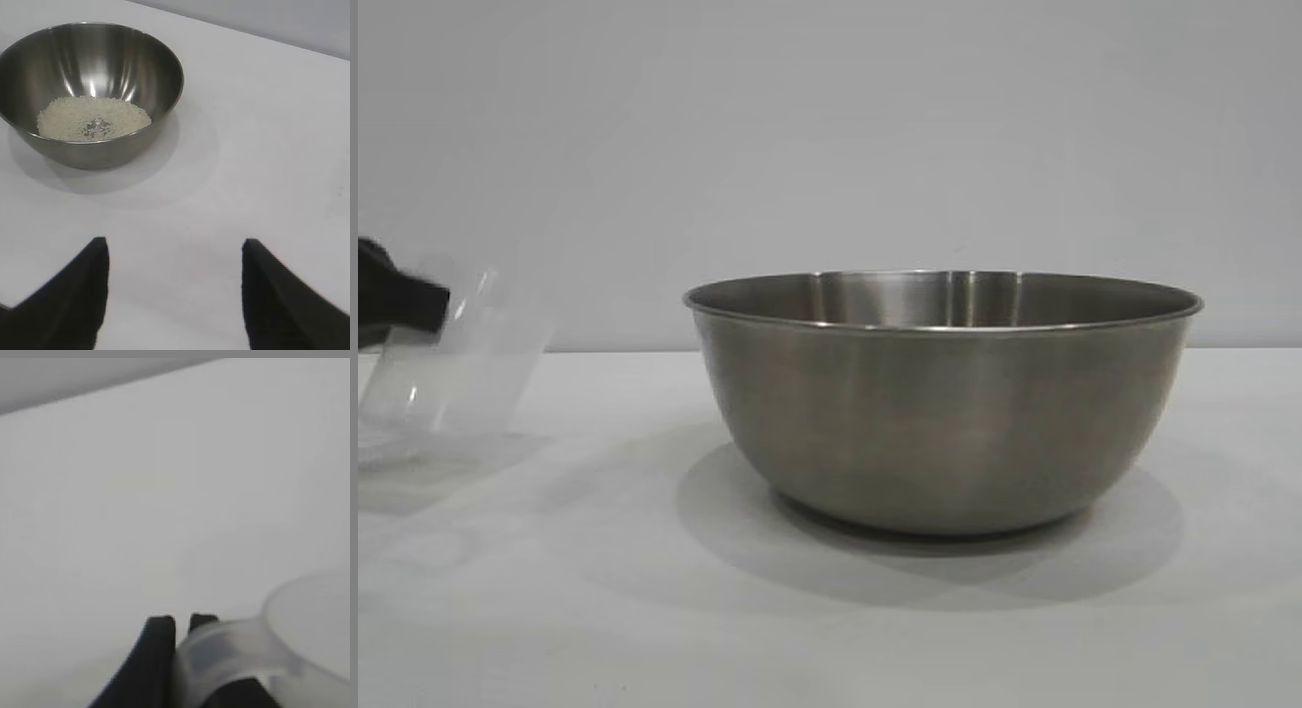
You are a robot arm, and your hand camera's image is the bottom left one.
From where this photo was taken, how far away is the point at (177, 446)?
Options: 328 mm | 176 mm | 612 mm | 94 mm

328 mm

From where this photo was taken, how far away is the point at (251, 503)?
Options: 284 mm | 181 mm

284 mm

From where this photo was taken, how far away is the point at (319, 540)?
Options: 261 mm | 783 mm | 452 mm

261 mm

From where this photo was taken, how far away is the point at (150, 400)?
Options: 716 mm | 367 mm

367 mm

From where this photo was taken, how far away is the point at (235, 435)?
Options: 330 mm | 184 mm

330 mm

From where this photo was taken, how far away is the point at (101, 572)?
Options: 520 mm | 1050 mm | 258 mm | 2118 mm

258 mm

